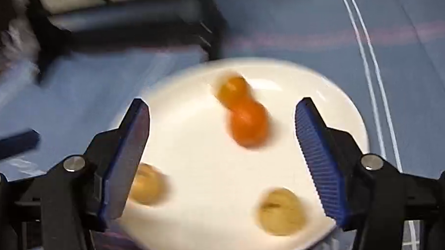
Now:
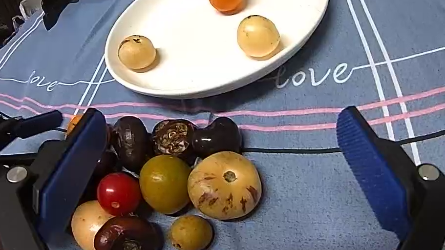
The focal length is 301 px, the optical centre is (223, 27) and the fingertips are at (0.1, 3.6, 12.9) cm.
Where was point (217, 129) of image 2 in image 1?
out of view
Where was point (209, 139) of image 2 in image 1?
out of view
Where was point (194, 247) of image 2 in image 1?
out of view
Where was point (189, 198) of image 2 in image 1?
out of view
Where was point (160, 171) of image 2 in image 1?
out of view
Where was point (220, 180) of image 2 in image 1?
out of view
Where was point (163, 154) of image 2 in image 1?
out of view
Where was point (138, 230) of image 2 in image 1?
out of view
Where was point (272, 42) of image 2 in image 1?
[294, 221]
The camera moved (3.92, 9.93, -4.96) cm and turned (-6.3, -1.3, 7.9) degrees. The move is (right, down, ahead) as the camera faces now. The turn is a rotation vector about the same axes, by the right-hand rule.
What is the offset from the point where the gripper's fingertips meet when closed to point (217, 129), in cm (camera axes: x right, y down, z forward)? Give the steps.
Same point in image 1: out of view, so can't triangulate
Depth by eye ~ 20.0 cm
Right of the camera ~ -0.4 cm
Down from the camera ~ 7.0 cm
From the fingertips = (right, down, depth) - fingertips = (-0.4, 7.0, 20.0) - (0.1, 3.6, 12.9) = (-0.5, 3.4, 7.1) cm
Between the fingers? no
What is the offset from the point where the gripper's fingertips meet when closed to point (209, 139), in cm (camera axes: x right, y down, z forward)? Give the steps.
Same point in image 1: out of view, so can't triangulate
Depth by eye ~ 19.6 cm
Right of the camera ~ -1.0 cm
Down from the camera ~ 7.6 cm
From the fingertips = (right, down, depth) - fingertips = (-1.0, 7.6, 19.6) - (0.1, 3.6, 12.9) = (-1.1, 4.0, 6.7) cm
Between the fingers? no
